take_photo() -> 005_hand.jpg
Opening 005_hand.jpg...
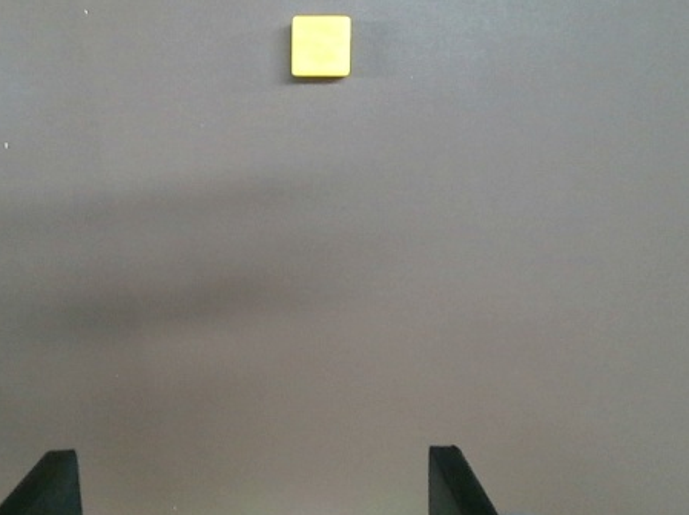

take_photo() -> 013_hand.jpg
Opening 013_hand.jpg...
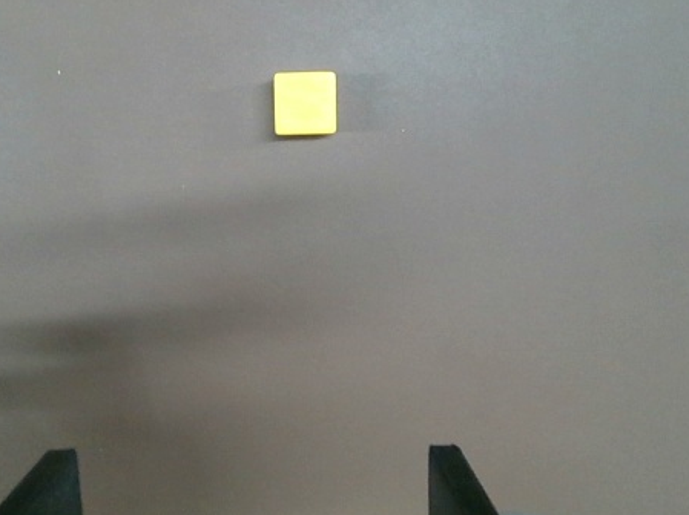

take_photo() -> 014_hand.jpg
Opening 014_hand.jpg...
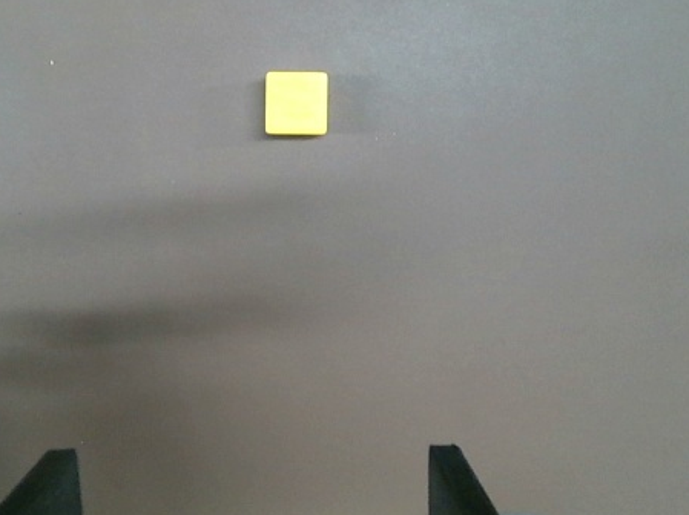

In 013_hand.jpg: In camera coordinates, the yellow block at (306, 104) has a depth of 48.4cm.
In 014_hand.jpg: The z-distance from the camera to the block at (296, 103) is 48.3cm.
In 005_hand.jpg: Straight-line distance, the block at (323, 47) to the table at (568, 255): 32.1cm.
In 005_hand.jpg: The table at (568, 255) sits 59.5cm from the camera.
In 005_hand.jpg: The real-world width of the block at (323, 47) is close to 5.4cm.
